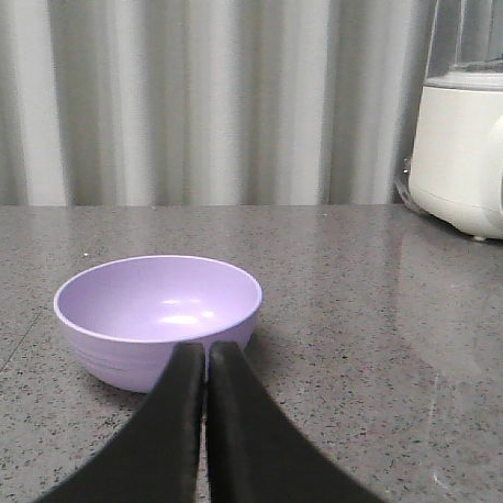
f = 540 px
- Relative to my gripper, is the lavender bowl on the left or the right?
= left
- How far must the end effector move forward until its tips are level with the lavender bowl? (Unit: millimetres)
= 251
